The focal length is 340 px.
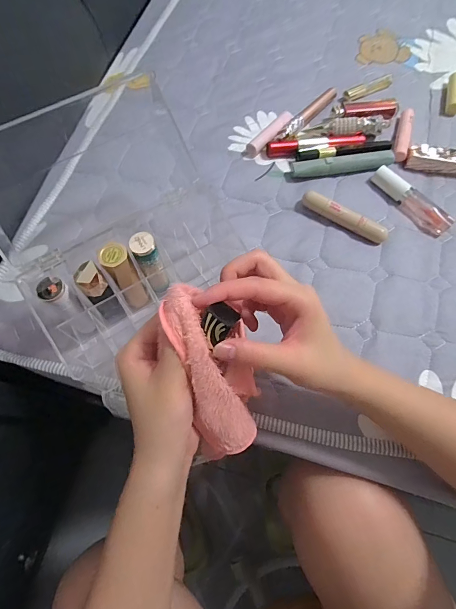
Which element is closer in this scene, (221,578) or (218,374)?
(218,374)

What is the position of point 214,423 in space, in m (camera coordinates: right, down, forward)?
(-0.010, 0.082, 0.233)

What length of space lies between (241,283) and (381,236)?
0.240 metres

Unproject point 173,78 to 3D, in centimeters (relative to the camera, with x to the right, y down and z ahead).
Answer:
(-7.9, -32.7, 49.1)

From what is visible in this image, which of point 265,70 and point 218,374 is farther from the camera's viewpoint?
point 265,70

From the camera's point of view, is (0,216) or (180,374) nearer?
(180,374)

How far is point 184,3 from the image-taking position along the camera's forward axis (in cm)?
56.7

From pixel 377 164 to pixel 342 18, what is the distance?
326 millimetres

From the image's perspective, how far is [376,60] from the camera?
512 millimetres

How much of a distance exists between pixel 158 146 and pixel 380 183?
0.283 meters

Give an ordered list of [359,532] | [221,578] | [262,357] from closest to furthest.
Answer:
[262,357] < [359,532] < [221,578]

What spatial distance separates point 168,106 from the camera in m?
0.466

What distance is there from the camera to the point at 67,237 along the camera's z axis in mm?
382

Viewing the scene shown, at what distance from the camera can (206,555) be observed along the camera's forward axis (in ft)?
2.202

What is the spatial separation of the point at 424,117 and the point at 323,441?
459 mm

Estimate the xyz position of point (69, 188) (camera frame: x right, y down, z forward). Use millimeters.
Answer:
(-198, -144, 419)

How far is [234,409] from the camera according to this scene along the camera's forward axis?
241 millimetres

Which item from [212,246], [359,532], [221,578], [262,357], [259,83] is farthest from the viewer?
[221,578]

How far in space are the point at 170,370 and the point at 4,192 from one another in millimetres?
346

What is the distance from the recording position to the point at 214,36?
0.527 metres

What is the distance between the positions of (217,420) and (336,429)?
14.5 cm

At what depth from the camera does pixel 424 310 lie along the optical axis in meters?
0.358

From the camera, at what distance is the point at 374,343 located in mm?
342
